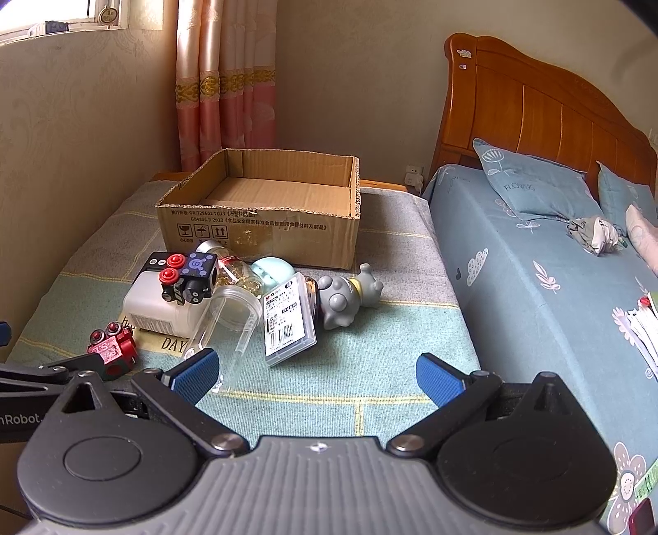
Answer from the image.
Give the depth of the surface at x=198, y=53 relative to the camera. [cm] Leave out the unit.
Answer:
52.6
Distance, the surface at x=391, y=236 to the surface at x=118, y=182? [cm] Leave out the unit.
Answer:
54.1
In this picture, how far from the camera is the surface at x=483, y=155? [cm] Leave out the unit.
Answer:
104.4
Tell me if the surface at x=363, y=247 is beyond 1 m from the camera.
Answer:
no
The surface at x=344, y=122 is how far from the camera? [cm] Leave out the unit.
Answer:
126.0
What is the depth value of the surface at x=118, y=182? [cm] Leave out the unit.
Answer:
50.8
